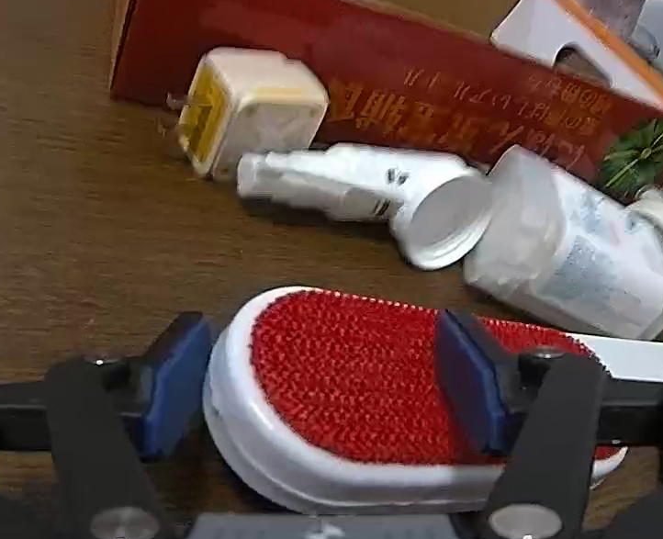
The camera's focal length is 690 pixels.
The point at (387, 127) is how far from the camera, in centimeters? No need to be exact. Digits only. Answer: 31
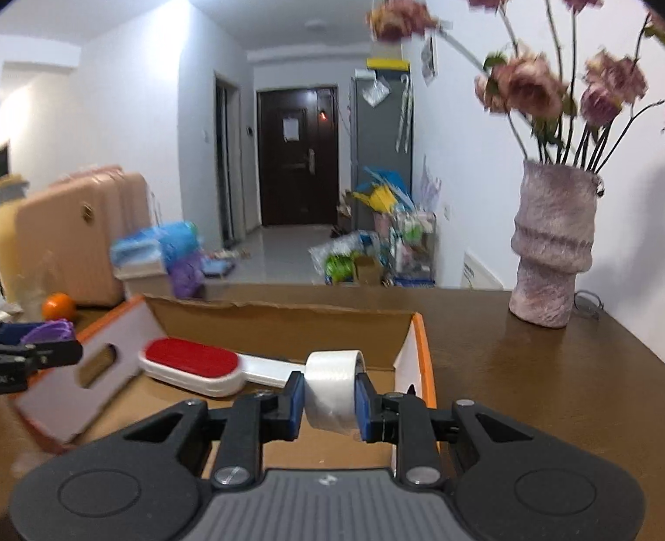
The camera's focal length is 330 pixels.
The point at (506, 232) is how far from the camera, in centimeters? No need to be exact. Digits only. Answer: 100
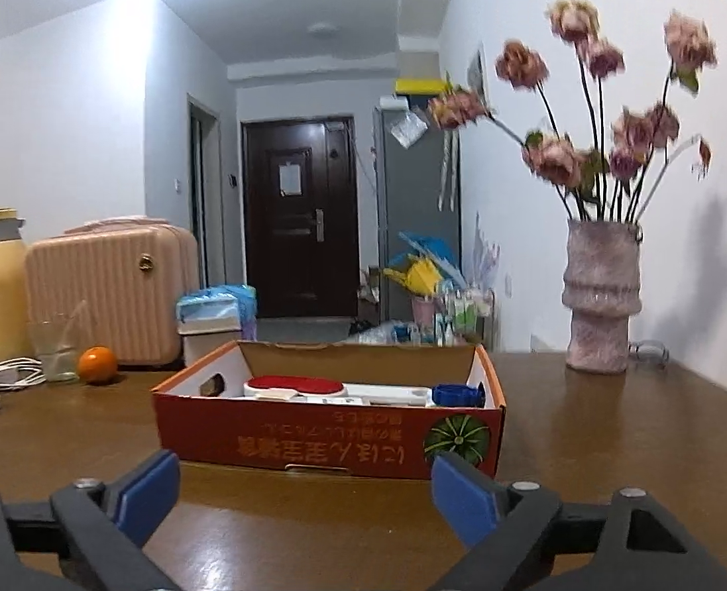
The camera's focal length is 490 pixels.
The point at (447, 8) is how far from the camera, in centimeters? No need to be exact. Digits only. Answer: 301
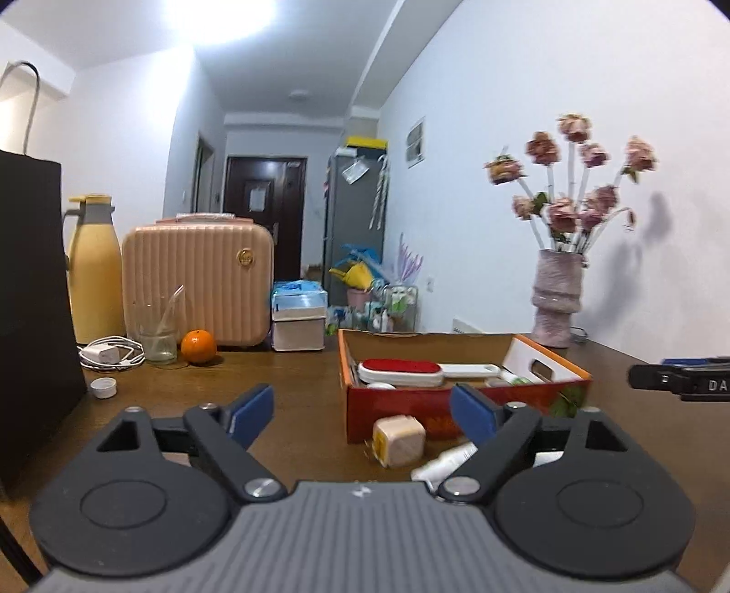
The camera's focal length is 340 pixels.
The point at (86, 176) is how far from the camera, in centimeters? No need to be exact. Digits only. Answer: 208
